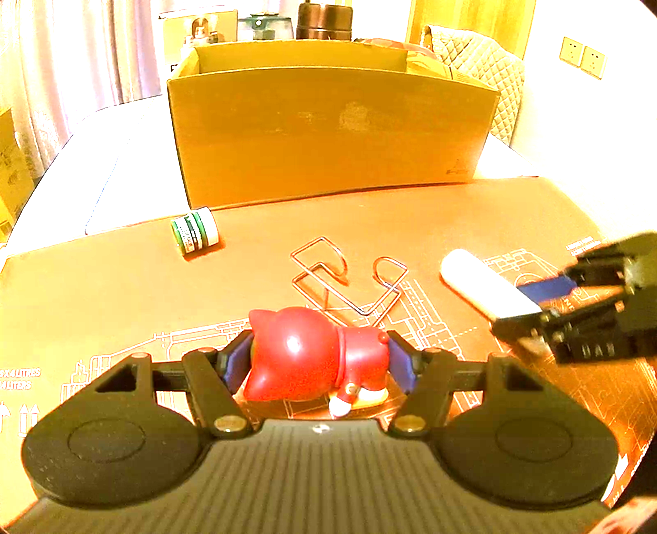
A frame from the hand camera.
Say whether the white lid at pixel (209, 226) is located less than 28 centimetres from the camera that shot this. yes
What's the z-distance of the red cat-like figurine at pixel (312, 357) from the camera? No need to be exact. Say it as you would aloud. twelve centimetres
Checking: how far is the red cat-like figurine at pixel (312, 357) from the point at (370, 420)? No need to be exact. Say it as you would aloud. six centimetres
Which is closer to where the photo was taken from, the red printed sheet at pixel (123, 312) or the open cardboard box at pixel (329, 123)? the red printed sheet
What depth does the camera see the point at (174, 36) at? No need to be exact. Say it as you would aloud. thirty-five centimetres
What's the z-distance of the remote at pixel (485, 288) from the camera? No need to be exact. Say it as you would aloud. twenty-one centimetres
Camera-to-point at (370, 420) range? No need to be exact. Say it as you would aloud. six centimetres
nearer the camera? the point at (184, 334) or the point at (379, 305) the point at (184, 334)
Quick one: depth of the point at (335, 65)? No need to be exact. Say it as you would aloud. thirty-eight centimetres
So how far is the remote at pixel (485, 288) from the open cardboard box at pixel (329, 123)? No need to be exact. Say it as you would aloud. nineteen centimetres
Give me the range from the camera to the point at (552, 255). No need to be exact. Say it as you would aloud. twenty-seven centimetres
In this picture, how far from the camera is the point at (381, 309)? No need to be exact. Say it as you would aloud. twenty-one centimetres
